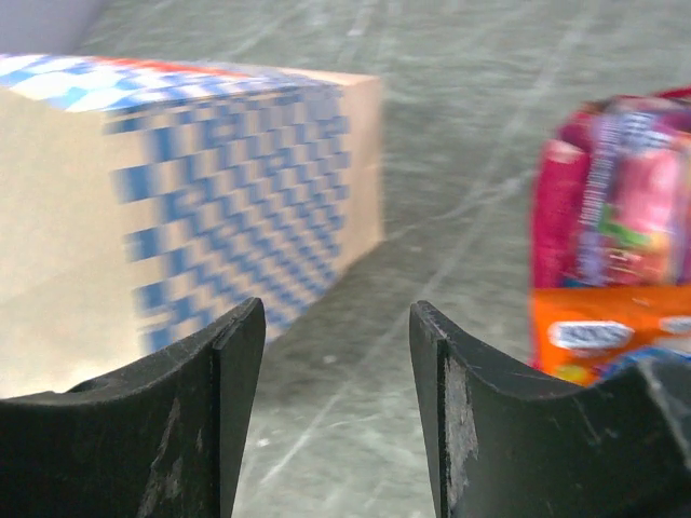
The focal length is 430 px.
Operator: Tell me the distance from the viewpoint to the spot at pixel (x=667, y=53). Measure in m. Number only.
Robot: 0.407
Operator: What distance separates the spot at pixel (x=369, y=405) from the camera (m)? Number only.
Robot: 0.366
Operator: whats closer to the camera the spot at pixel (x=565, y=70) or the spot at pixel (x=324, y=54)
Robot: spot at pixel (x=565, y=70)
